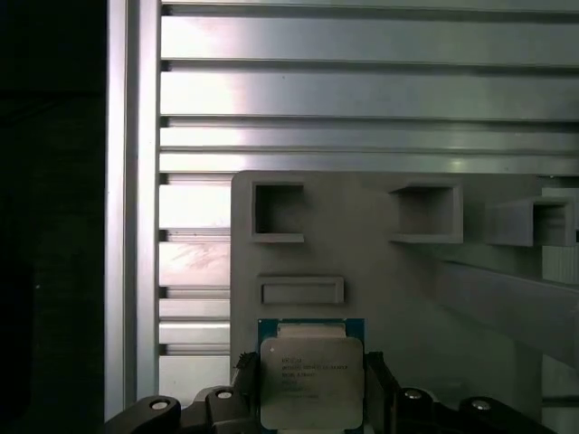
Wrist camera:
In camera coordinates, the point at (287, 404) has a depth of 14.7 cm.
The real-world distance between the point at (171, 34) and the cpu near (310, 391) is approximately 24.4 cm.
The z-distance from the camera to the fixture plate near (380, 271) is 24.6 cm.
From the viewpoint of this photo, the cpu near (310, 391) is 14.7 cm away.
